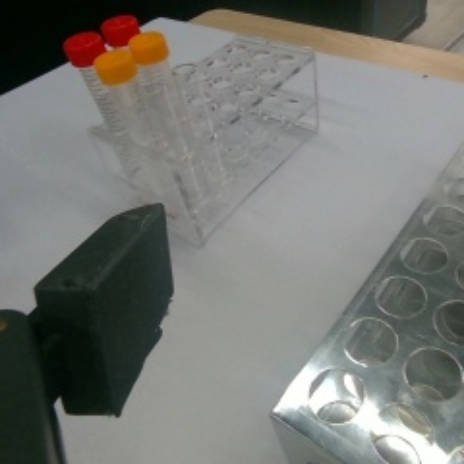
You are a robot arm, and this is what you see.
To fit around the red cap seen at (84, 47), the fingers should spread 0.8 in.
